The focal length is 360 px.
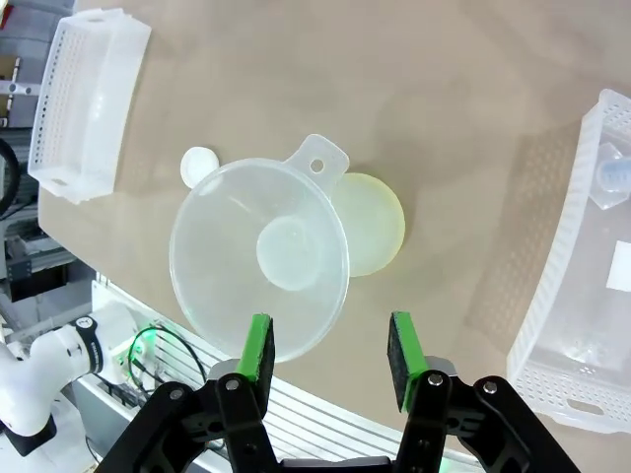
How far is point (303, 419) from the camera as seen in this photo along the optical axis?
60.8 cm

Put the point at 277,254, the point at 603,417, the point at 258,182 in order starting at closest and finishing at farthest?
the point at 258,182, the point at 277,254, the point at 603,417

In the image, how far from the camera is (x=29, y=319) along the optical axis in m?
2.32

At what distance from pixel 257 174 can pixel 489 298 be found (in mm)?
274

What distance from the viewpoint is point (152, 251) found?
48.2cm

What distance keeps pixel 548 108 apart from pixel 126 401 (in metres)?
1.03

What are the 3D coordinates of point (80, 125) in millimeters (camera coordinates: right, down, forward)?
(-424, -207, 507)

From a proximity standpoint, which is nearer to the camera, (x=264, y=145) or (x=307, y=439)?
(x=264, y=145)

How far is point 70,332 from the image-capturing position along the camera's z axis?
57.9cm

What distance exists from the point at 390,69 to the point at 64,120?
1.884 ft

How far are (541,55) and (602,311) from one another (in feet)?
0.90

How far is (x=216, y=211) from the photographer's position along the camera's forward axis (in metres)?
0.19

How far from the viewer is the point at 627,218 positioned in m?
0.27

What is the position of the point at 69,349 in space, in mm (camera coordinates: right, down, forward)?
(-489, 209, 552)

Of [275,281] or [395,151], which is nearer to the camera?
[275,281]

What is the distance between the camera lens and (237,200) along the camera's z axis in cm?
19.1

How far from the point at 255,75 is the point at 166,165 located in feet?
0.57

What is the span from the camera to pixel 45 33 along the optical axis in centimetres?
179.5

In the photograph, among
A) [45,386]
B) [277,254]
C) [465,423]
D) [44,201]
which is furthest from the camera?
[44,201]

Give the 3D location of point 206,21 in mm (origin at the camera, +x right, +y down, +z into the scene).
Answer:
(-149, -292, 390)

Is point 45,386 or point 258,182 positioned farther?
point 45,386

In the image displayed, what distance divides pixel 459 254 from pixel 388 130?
143 mm

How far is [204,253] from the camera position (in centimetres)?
19.3
